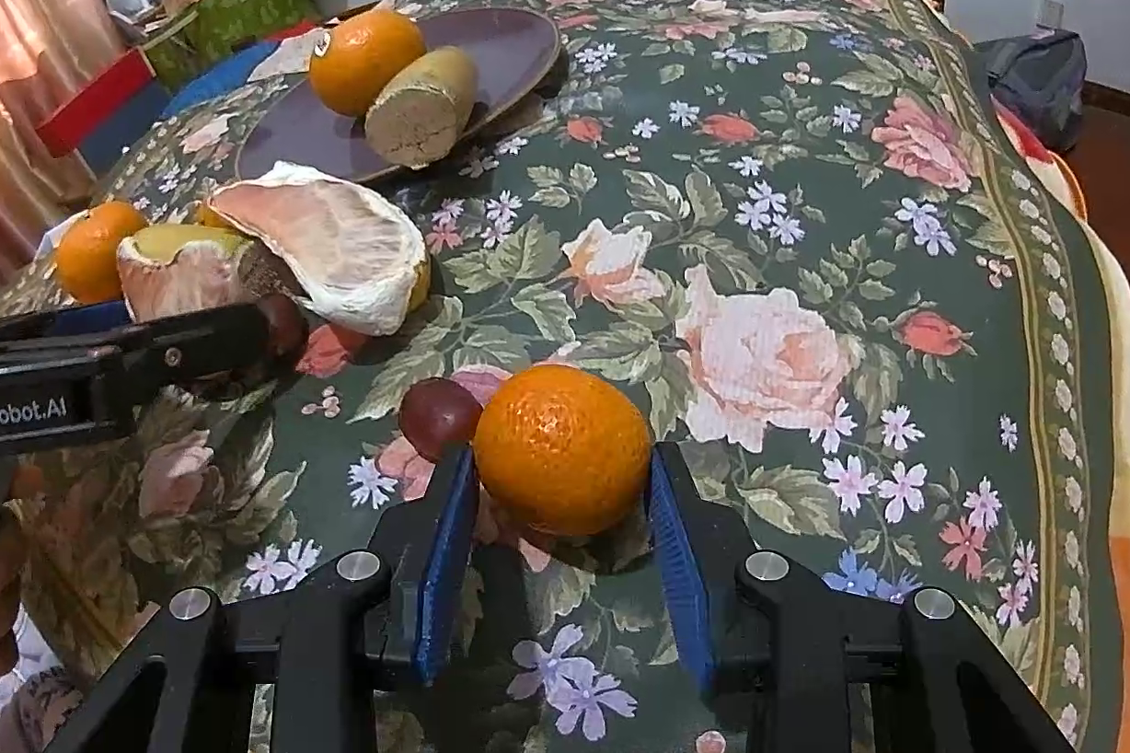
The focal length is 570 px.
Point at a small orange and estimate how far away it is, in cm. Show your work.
Location: (559, 444)
Edge pixels: (533, 526), (592, 374)
Span in pixels = sqrt((592 - 533)**2 + (526 - 374)**2) = 163 px
Physical span ~ 3.3 cm
Distance from the camera = focal length * physical span / span in pixels = 570 * 3.3 / 163 = 11.5 cm
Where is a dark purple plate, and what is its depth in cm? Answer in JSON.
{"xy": [513, 45], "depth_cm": 28.9}
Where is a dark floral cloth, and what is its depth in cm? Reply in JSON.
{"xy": [768, 211], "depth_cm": 18.8}
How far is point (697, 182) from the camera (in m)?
0.20
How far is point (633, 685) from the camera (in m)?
0.10
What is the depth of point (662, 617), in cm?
11.2
